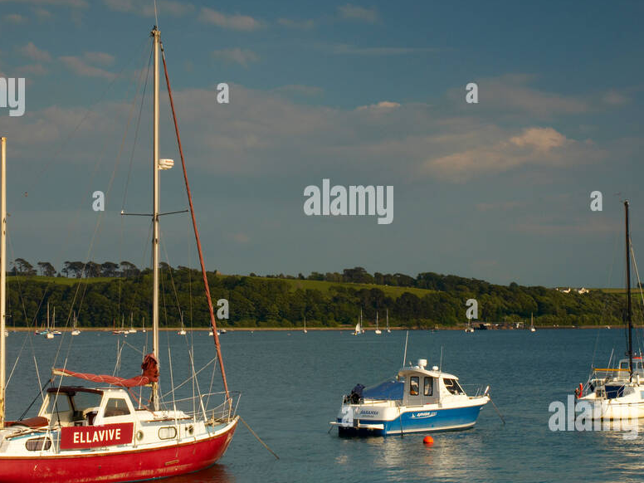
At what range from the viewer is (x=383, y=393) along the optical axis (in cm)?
4998

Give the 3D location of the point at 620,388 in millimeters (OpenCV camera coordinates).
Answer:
(19326, 9549, 56096)

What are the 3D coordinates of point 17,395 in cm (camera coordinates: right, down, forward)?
(-2625, 1328, 7622)

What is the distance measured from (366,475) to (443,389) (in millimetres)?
13167

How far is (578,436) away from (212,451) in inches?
933

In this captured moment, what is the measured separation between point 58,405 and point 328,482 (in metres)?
11.4

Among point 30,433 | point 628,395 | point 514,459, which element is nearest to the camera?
point 30,433

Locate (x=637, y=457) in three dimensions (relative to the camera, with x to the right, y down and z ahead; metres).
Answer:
(15.83, 10.84, 43.38)

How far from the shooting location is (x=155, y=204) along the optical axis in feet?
126

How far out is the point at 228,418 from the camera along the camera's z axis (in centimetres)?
3981

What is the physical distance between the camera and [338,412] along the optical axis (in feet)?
214

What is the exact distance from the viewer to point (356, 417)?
48.4 m

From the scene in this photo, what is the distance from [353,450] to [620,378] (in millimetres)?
24950

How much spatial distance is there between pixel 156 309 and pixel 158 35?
12.6 m

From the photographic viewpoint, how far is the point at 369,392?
50.4 metres

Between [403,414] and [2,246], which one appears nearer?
[2,246]

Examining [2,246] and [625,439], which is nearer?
[2,246]

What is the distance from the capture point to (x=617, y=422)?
54987mm

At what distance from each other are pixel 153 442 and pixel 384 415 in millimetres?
16712

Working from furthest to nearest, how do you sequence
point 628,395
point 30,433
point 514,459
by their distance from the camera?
point 628,395 > point 514,459 > point 30,433

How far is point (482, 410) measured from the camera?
64.7 m

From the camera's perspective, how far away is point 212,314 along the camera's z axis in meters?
40.9

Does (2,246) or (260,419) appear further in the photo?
(260,419)
